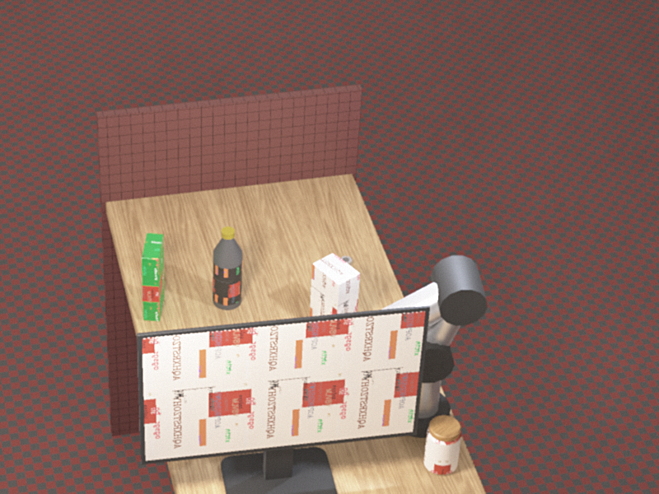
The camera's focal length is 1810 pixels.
1. Work out how far the box at (334, 286) is from the camera's viewpoint. Roughly is fine.
Around 13 ft.
2. Is the spot at (231, 332) set back farther from the camera than the bottle at (227, 272)? (yes/no)
No.
3. Depth estimate for the jar at (442, 445), please. Roughly is fine.
Around 12 ft.
4. Find the depth of the spot at (136, 381). Roughly is fine.
Around 16 ft.
5. Can you tell how far the spot at (282, 364) is from the camera? Roughly is fine.
Around 11 ft.
